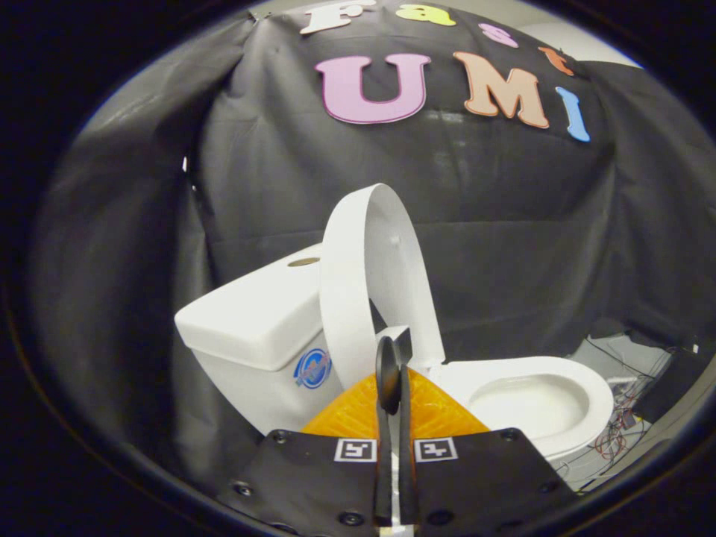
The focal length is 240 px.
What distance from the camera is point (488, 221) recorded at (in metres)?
0.60

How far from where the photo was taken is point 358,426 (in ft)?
0.27

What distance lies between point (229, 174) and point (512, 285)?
894 millimetres

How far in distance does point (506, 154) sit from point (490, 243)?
1.024 feet

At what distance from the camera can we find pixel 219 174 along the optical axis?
1.694 feet

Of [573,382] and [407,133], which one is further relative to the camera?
[407,133]

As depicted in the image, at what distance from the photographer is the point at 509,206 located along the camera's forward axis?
0.58 metres

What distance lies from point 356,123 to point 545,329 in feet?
3.31

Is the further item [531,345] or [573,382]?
[531,345]

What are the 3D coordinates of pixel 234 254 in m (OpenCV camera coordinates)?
(-0.321, -0.043, 0.575)

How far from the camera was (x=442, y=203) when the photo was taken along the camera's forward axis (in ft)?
1.91

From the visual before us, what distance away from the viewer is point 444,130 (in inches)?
20.28

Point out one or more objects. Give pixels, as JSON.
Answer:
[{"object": "white toilet", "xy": [543, 403]}, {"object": "tank", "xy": [252, 321]}]

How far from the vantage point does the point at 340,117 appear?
1.682ft

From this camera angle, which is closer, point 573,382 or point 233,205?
point 573,382

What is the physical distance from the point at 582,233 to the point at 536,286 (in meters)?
0.33

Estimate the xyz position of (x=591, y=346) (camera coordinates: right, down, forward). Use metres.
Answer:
(1.010, 0.396, 0.652)

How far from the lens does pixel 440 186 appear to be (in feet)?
1.87
